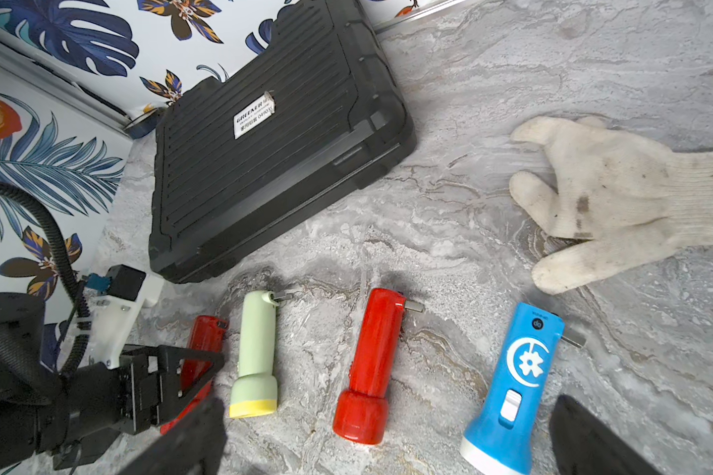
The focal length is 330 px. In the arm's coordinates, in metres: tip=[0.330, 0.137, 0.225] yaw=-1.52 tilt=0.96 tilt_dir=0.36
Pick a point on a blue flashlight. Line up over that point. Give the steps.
Blue flashlight: pixel (515, 388)
Spot straight below the gripper: (491, 402)
Error right in the picture ≈ 0.017 m
Error up in the picture ≈ 0.009 m
Picture right, in the arm's axes = (cos(yaw), sin(yaw)) = (cos(-1.52), sin(-1.52)) = (0.051, -0.999)
Picture up, in the arm's axes = (-sin(yaw), cos(yaw)) = (0.999, 0.051)
Move = error right × picture right + error up × picture up = 0.017 × (0.051, -0.999) + 0.009 × (0.999, 0.051) = (0.010, -0.017) m
Target = tip + move = (0.330, 0.137) + (0.010, -0.017) = (0.340, 0.120) m
Length of the move = √(0.010² + (-0.017)²) = 0.01972 m
Already lined up (within 0.02 m)? 0.01972 < 0.02, so yes
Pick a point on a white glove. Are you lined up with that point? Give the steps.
White glove: pixel (633, 199)
Spot straight below the gripper: (491, 402)
Error right in the picture ≈ 0.126 m
Error up in the picture ≈ 0.138 m
Picture right, in the arm's axes = (cos(yaw), sin(yaw)) = (cos(-1.52), sin(-1.52)) = (0.051, -0.999)
Picture up, in the arm's axes = (-sin(yaw), cos(yaw)) = (0.999, 0.051)
Move = error right × picture right + error up × picture up = 0.126 × (0.051, -0.999) + 0.138 × (0.999, 0.051) = (0.144, -0.119) m
Target = tip + move = (0.330, 0.137) + (0.144, -0.119) = (0.474, 0.018) m
Length of the move = √(0.144² + (-0.119)²) = 0.187 m
Lined up (within 0.02 m)? 0.187 ≥ 0.02, so no
